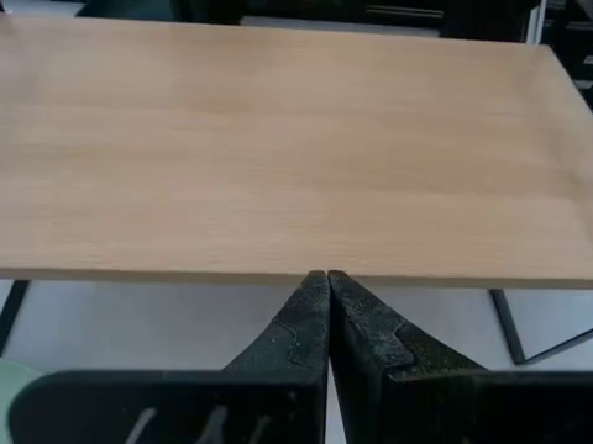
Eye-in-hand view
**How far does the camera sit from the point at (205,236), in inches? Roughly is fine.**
Looks like 8 inches.

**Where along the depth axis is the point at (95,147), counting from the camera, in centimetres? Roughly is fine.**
About 22 centimetres from the camera.

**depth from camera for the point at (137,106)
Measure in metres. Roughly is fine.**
That's 0.24 metres.

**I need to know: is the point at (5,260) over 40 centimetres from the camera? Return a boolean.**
False

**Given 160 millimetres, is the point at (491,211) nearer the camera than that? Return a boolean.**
False

